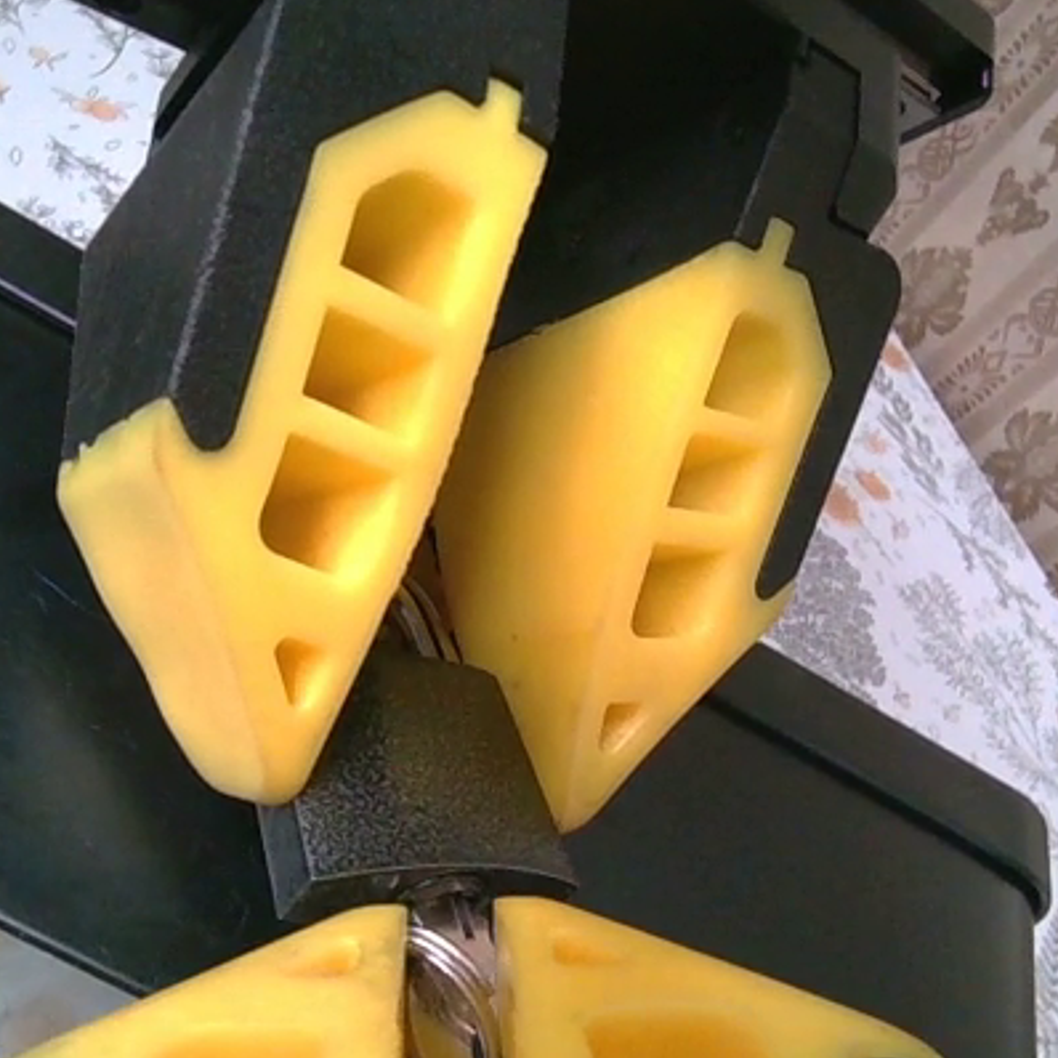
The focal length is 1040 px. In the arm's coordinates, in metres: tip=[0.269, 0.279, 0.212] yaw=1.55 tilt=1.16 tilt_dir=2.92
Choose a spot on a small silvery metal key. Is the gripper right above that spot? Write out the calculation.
Small silvery metal key: at (439, 1051)
Spot straight below the gripper: (454, 953)
Error right in the image ≈ -0.002 m
Error up in the image ≈ -0.008 m
Image right, in the arm's axes = (cos(yaw), sin(yaw)) = (cos(1.55), sin(1.55)) = (0.021, 1.000)
Image up, in the arm's axes = (-sin(yaw), cos(yaw)) = (-1.000, 0.021)
Move = error right · image right + error up · image up = -0.002 · (0.021, 1.000) + (-0.008) · (-1.000, 0.021) = (0.008, -0.002) m
Target = tip + move = (0.269, 0.279) + (0.008, -0.002) = (0.277, 0.277) m
Distance to move = √(0.008² + (-0.002)²) = 0.008 m
Lined up (within 0.02 m)? 0.008 < 0.02, so yes
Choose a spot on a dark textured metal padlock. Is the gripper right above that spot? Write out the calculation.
Dark textured metal padlock: at (421, 796)
Spot straight below the gripper: (454, 953)
Error right in the image ≈ -0.005 m
Error up in the image ≈ 0.013 m
Image right, in the arm's axes = (cos(yaw), sin(yaw)) = (cos(1.55), sin(1.55)) = (0.021, 1.000)
Image up, in the arm's axes = (-sin(yaw), cos(yaw)) = (-1.000, 0.021)
Move = error right · image right + error up · image up = -0.005 · (0.021, 1.000) + 0.013 · (-1.000, 0.021) = (-0.013, -0.005) m
Target = tip + move = (0.269, 0.279) + (-0.013, -0.005) = (0.256, 0.274) m
Distance to move = √((-0.013)² + (-0.005)²) = 0.014 m
Lined up (within 0.02 m)? 0.014 < 0.02, so yes
